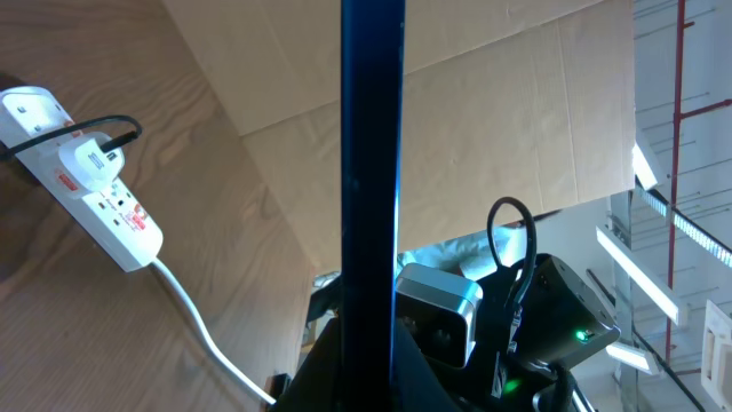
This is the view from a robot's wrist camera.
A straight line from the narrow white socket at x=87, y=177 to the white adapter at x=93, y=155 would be 0.9 inches long.
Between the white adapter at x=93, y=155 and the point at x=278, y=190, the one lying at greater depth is the point at x=278, y=190.
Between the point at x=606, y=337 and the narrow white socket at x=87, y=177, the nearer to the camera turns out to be the point at x=606, y=337.
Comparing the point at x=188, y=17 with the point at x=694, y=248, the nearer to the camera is the point at x=188, y=17.
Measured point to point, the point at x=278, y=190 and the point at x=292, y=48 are 12.4 inches apart.
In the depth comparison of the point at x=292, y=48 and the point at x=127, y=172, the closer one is the point at x=127, y=172.
